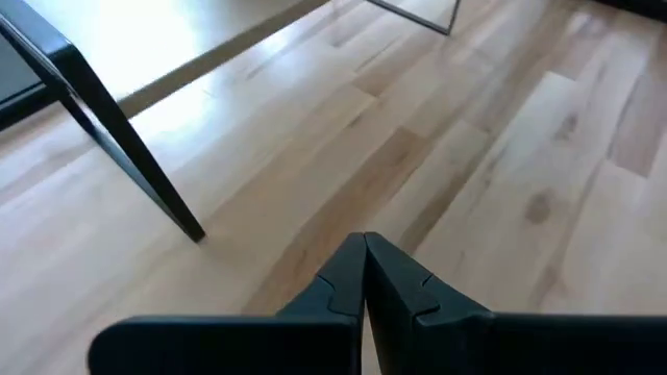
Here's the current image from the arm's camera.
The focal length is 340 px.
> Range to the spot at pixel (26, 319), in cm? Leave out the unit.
25
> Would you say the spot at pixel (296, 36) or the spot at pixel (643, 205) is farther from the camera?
spot at pixel (296, 36)
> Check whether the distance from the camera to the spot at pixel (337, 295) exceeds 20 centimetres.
no
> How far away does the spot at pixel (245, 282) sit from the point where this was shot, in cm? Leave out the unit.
26
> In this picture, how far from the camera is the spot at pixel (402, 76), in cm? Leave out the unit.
40
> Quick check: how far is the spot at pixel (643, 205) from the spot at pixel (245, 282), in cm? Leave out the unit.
36
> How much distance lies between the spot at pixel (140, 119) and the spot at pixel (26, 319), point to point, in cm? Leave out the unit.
21
